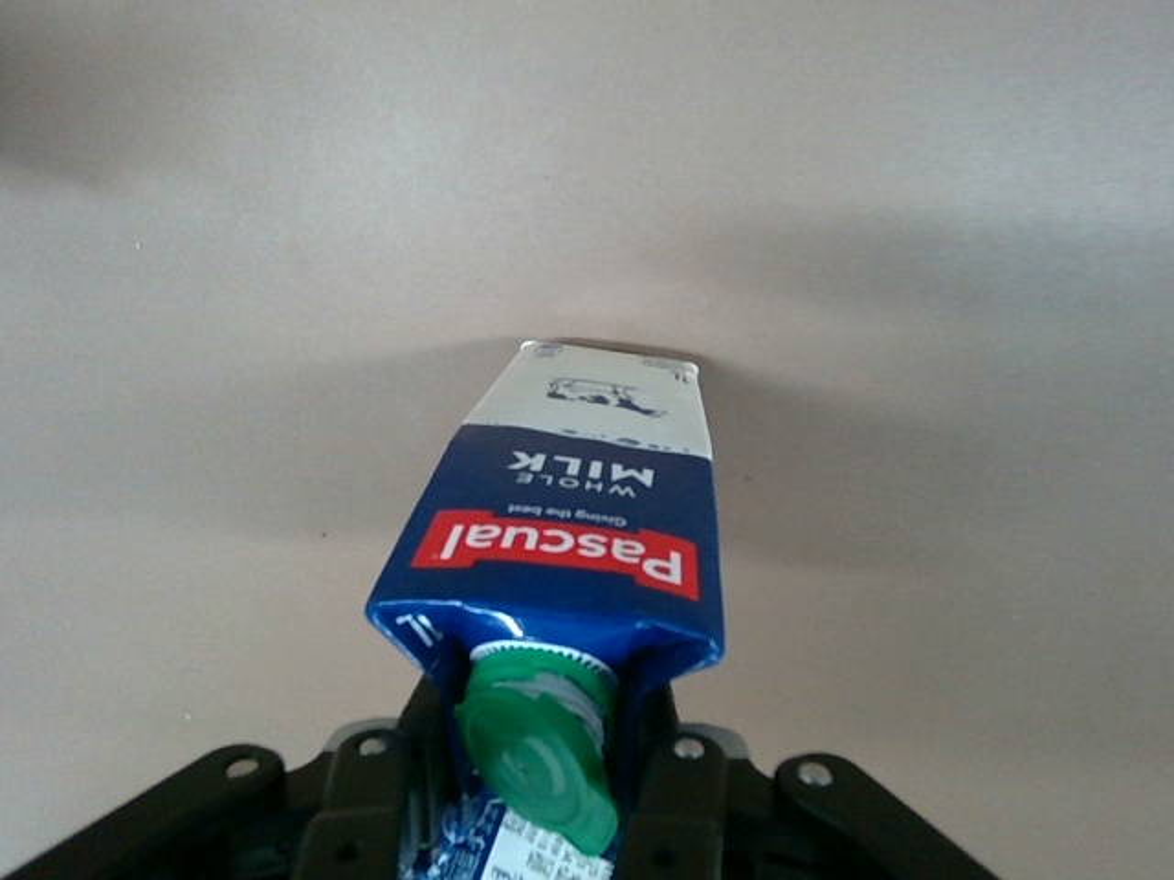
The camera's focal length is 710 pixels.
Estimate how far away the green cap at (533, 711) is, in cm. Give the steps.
Physical size: about 3.3 cm
Edge pixels: (531, 647), (539, 825)
Apparent size = sqrt((539 - 531)^2 + (825 - 647)^2) = 178 px
Depth = focal length * physical size / apparent size = 710 * 3.3 / 178 = 13.2 cm
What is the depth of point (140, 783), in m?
0.440
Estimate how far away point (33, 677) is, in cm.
41.9
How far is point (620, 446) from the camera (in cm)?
19.3
